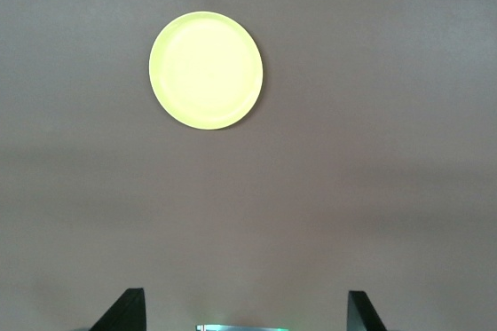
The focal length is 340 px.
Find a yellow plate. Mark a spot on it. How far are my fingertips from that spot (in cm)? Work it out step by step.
Where the fingertips would meet: pixel (250, 299), depth ~ 16.4 cm
Yellow plate: pixel (207, 71), depth ~ 57.3 cm
Forward = object depth - fingertip depth = 57.3 - 16.4 = 40.9 cm
Right of the fingertips ~ -9.9 cm
Down from the fingertips ~ -23.2 cm
Straight-line distance = sqrt(forward**2 + right**2 + down**2) = sqrt(40.9**2 + (-9.9)**2 + (-23.2)**2) = 48.1 cm
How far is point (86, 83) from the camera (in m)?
0.581
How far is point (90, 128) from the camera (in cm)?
60.2
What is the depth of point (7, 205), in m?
0.643
